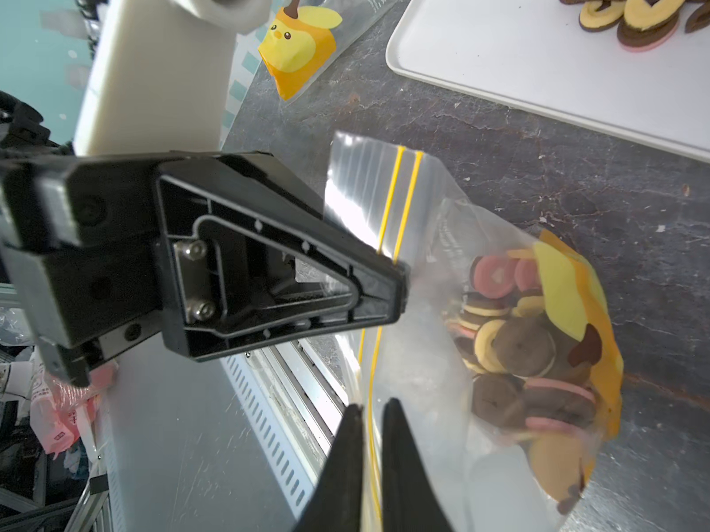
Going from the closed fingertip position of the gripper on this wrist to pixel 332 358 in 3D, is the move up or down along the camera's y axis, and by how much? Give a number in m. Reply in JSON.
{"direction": "down", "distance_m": 0.042}

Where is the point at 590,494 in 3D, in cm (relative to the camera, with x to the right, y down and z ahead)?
(14.1, 12.8, 17.6)

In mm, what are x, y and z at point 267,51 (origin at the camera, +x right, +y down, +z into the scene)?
(-108, -250, 370)

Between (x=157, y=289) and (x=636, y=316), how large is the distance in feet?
0.836

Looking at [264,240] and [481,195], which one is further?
[481,195]

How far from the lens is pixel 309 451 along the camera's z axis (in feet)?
1.025

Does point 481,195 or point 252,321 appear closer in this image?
point 252,321

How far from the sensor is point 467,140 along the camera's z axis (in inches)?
10.54

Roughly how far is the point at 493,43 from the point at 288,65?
245mm

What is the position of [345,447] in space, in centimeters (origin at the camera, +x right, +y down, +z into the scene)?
(-0.2, 4.2, 7.6)

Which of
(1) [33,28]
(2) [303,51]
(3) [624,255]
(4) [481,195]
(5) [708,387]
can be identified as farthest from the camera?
(1) [33,28]

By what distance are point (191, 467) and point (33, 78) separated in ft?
1.998

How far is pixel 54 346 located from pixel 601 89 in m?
0.327

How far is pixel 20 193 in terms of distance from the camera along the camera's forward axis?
0.084 m

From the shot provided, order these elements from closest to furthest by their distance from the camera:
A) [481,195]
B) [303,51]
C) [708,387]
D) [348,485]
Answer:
1. [348,485]
2. [708,387]
3. [481,195]
4. [303,51]

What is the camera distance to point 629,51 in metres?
0.199

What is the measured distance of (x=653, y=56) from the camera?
0.190m

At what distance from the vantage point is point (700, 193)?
16.7 centimetres

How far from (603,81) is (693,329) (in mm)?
167

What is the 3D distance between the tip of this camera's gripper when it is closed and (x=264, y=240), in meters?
0.067

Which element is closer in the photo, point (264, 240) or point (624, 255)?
point (264, 240)

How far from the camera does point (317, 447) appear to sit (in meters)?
0.308

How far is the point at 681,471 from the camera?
0.155 metres

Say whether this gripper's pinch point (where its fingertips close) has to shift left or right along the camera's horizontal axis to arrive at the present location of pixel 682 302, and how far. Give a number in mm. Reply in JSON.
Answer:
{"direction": "right", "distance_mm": 185}

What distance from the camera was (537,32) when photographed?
0.243m

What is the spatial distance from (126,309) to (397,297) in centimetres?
9.2

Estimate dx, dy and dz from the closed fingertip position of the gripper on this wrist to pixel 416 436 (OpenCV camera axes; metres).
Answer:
(0.019, 0.013, 0.018)
